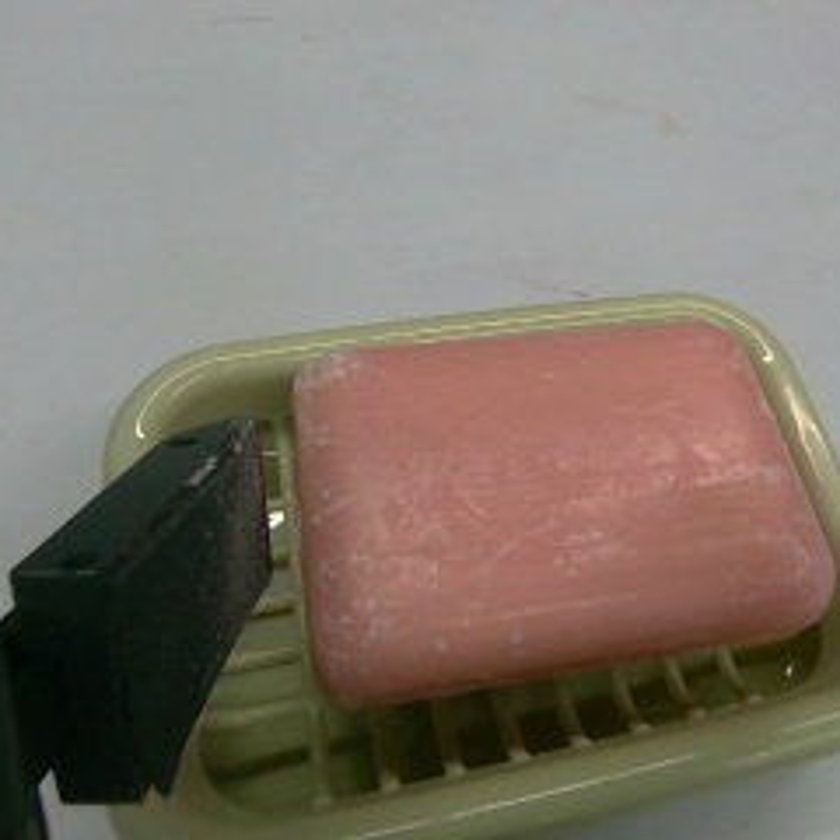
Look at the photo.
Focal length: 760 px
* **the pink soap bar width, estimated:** 0.050 m
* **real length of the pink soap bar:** 0.074 m
